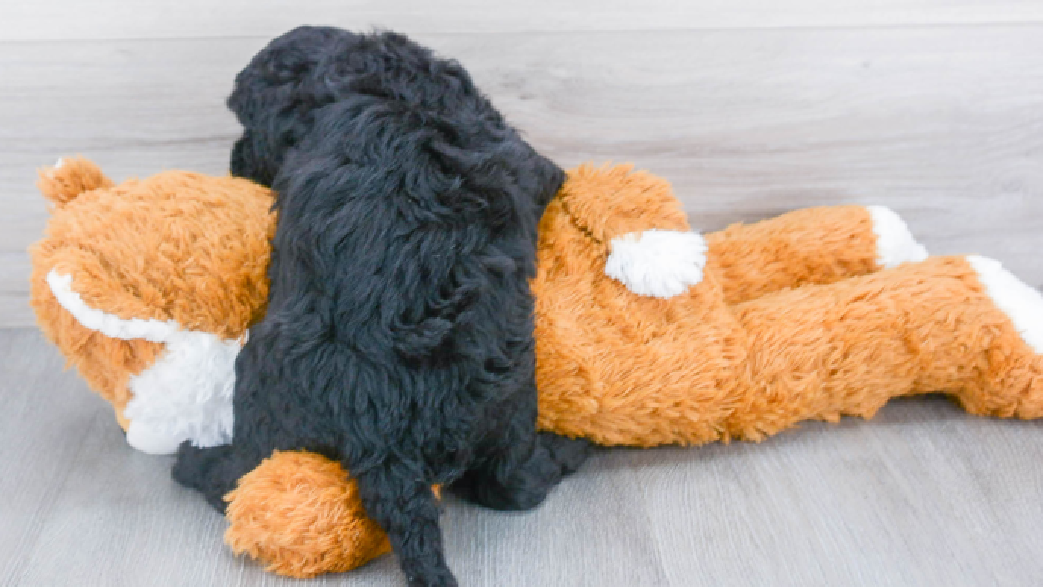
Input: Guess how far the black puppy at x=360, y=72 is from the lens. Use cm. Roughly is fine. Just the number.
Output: 90
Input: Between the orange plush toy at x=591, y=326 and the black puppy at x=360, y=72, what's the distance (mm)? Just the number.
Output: 240
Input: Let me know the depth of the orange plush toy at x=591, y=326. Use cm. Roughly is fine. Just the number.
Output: 94
